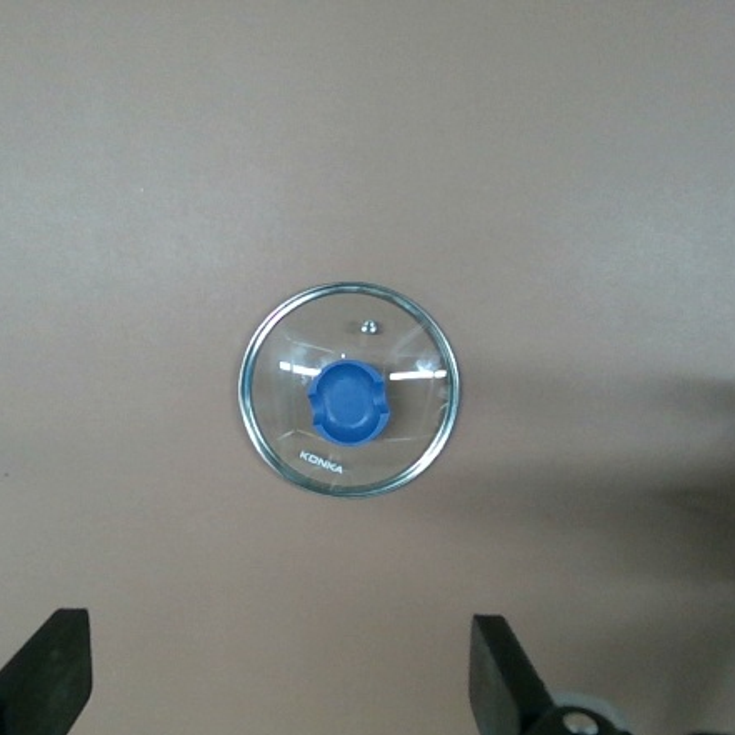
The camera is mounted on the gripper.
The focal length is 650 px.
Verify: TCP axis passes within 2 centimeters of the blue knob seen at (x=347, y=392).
no

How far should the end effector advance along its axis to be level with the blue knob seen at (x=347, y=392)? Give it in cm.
29.6 centimeters

